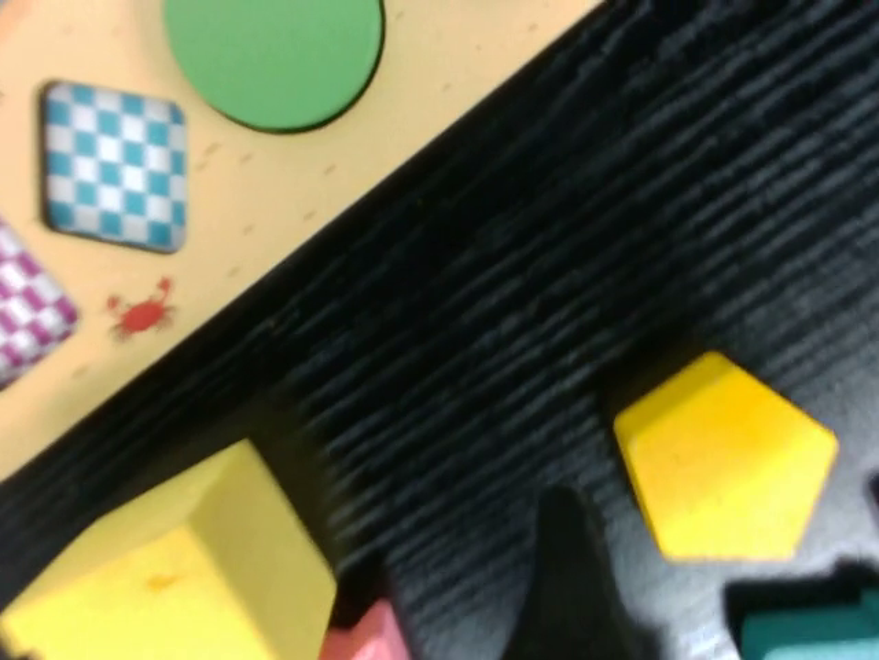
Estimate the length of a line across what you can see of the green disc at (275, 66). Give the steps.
True size ≈ 3.3 cm
Opposite edges: (180, 66), (377, 66)
Size in pixels = 377 - 180 = 197 px
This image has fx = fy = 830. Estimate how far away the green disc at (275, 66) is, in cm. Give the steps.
Distance = focal length · true size / size in pixels = 830 · 3.3 / 197 = 13.9 cm
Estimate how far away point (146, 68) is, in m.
0.15
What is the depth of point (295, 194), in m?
0.15
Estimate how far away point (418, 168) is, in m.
0.15
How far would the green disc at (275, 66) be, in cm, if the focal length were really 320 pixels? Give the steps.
Distance = focal length · true size / size in pixels = 320 · 3.3 / 197 = 5.4 cm
